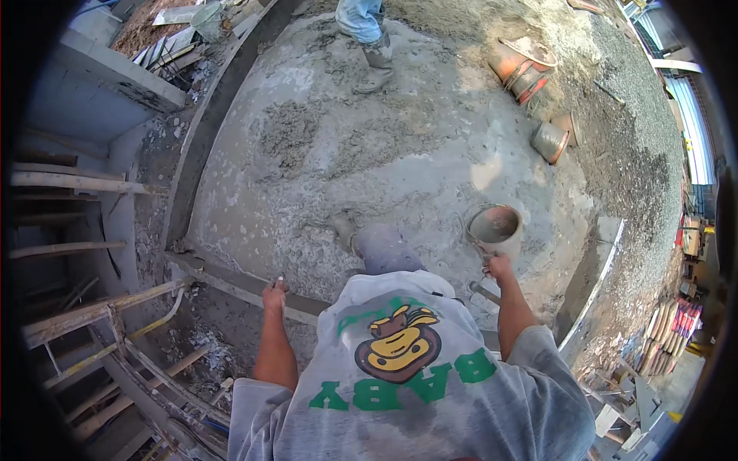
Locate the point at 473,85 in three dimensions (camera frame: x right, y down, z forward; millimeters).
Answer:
(598, -849, 1110)

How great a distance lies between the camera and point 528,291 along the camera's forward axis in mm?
1178

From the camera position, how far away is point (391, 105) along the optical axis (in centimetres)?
116.1

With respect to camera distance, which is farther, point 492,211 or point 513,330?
point 492,211

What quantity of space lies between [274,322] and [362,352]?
0.912 feet

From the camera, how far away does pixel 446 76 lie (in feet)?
3.676

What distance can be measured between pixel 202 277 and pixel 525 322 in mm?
1239

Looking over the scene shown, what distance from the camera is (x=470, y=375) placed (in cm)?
18.6

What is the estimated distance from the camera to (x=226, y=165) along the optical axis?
106.9cm

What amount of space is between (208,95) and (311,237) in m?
0.957

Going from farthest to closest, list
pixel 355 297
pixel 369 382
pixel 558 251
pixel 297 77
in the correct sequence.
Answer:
pixel 558 251 > pixel 297 77 > pixel 355 297 > pixel 369 382

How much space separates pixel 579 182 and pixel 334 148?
1.646 meters

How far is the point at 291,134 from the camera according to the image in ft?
3.374

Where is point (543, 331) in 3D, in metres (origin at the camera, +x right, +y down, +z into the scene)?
(0.268, 0.159, 0.273)

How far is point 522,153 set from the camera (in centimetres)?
115.0

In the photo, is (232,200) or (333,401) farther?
(232,200)

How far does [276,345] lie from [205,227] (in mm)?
1042

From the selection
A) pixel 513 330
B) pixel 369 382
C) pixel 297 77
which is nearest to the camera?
pixel 369 382

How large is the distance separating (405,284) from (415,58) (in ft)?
4.301

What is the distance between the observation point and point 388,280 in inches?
20.13

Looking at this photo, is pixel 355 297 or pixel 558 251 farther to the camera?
pixel 558 251

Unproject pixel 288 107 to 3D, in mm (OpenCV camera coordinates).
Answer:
(-418, -614, 1029)

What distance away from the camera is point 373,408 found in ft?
0.559
